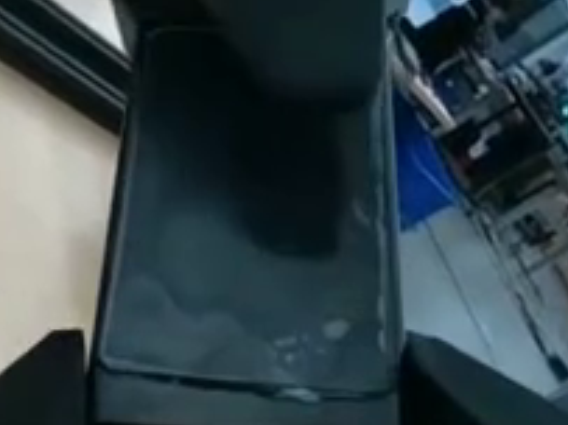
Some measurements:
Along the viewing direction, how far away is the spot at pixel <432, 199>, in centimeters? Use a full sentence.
In camera coordinates, the spot at pixel <432, 199> has a depth of 338.6 centimeters.

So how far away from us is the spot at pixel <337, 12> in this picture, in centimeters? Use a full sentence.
The camera depth at the spot at pixel <337, 12> is 9.8 centimeters.

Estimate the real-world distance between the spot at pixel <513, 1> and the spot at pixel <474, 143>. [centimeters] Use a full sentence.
The Euclidean distance from the spot at pixel <513, 1> to the spot at pixel <474, 143> measures 74.7 centimeters.

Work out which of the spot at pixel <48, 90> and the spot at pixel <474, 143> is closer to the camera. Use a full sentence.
Of the spot at pixel <48, 90> and the spot at pixel <474, 143>, the shallower in depth is the spot at pixel <48, 90>.

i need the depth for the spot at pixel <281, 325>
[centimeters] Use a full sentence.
The picture puts the spot at pixel <281, 325> at a depth of 9.3 centimeters.

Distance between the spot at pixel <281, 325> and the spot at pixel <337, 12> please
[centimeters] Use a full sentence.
The straight-line distance between the spot at pixel <281, 325> and the spot at pixel <337, 12> is 3.3 centimeters.

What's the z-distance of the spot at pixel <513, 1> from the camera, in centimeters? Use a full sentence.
Along the camera's viewing axis, the spot at pixel <513, 1> is 480.6 centimeters out.

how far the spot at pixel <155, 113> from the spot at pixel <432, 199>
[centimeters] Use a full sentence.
The actual distance between the spot at pixel <155, 113> and the spot at pixel <432, 199> is close to 332.4 centimeters.

